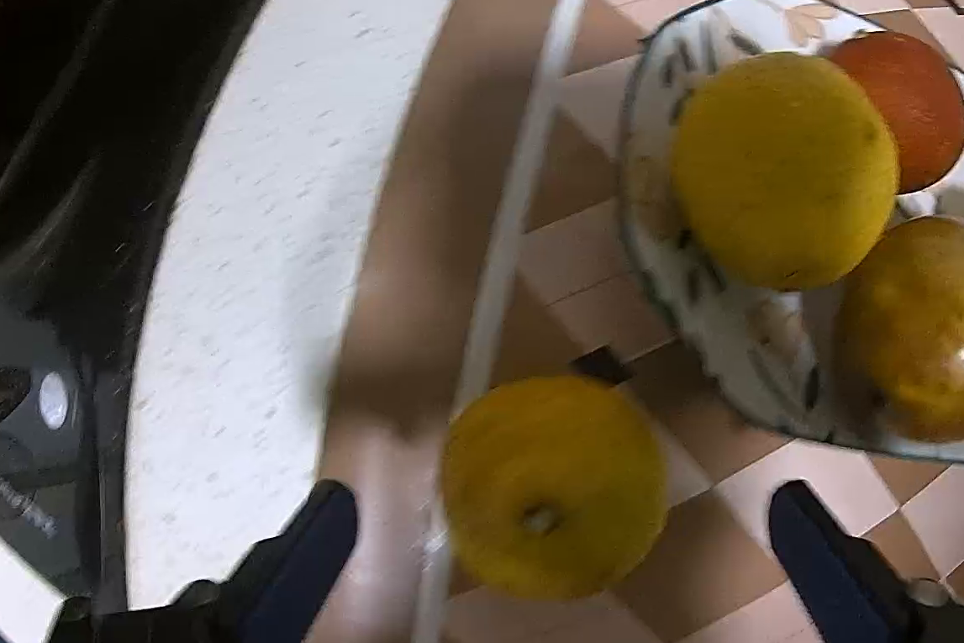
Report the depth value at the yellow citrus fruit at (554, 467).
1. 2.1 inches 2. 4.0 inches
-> 2.
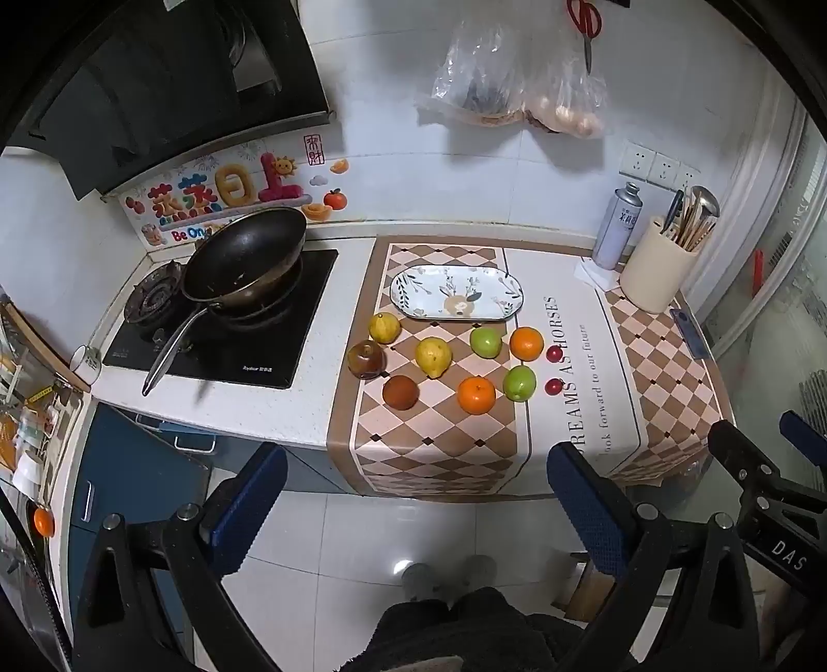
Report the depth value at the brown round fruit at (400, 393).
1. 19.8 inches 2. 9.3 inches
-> 1.
